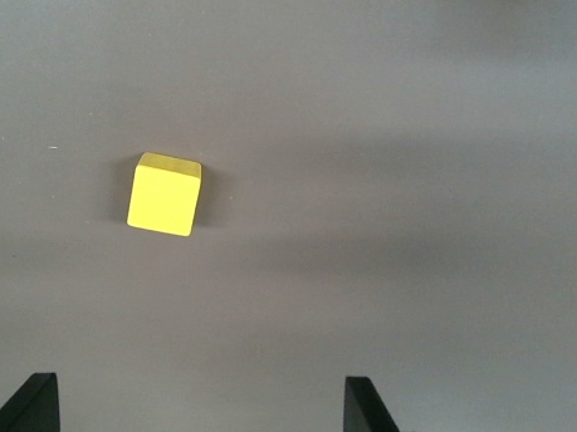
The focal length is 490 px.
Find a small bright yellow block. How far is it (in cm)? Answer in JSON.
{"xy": [165, 195], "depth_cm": 36.6}
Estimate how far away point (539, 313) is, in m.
0.481
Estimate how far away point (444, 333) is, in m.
0.481
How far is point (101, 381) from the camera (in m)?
0.474
